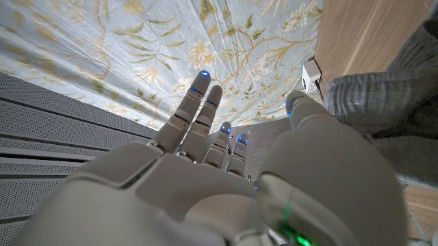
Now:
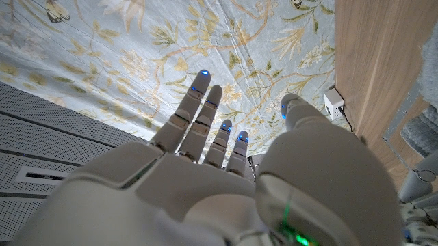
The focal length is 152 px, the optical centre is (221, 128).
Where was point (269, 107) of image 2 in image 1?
[246, 76]
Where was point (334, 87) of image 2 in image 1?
[313, 59]
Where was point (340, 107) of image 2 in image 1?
[316, 81]
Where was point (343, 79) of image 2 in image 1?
[325, 49]
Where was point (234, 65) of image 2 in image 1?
[207, 15]
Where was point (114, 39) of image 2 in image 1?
out of view
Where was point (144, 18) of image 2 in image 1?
out of view
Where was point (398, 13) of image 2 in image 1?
out of view
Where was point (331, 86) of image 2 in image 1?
[311, 57]
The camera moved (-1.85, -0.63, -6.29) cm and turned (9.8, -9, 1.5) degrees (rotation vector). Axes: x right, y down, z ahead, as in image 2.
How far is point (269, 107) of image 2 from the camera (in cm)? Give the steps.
In image 1: (246, 76)
Lens distortion: small
With the camera's turn undone = (246, 76) rotated by (-9.8, 9, -1.5) degrees = (269, 101)
Shift in y = 101 − 107 = -6 px, too small to triangulate
Estimated depth ≈ 69.2 cm
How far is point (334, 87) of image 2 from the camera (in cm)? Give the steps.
In image 1: (313, 59)
Lens distortion: small, but non-square pixels can throw off triangulation
Estimated depth ≈ 66.2 cm
